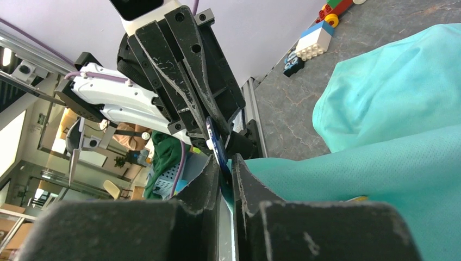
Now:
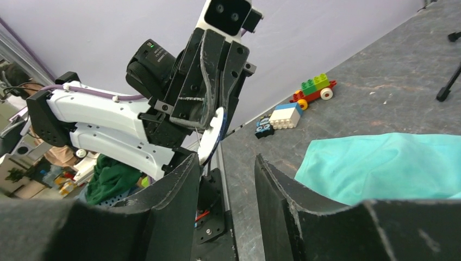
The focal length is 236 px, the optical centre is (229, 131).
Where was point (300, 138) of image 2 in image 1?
[333, 63]
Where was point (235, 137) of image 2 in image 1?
[266, 82]
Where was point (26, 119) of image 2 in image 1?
[79, 118]
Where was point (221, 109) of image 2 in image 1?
moved
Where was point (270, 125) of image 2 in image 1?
[298, 58]
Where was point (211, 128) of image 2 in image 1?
moved
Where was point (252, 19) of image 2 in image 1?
moved
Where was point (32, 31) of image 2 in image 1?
[57, 39]
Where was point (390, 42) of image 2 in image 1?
out of view
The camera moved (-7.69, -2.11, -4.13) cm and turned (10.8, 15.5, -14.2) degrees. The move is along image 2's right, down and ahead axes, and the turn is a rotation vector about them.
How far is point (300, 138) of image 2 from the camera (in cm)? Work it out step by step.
In image 1: (333, 63)
Lens distortion: small
With the camera's turn undone = (333, 63) rotated by (-10.8, -15.5, 14.2) degrees = (269, 130)
Shift in x = 269 − 300 = -31 px
Pixels from centre = 269 − 229 = 40 px
Depth = (focal length × move right − pixels from centre × move ahead) / shift = (236 × (-7.69) − 40 × (-4.13)) / (-31) = (-1814.84 − (-165.2)) / (-31) = -1649.64 / (-31) = 53.2 cm
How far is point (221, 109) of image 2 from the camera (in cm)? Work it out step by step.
In image 1: it moved, so can't triangulate
Depth ≈ 17.5 cm
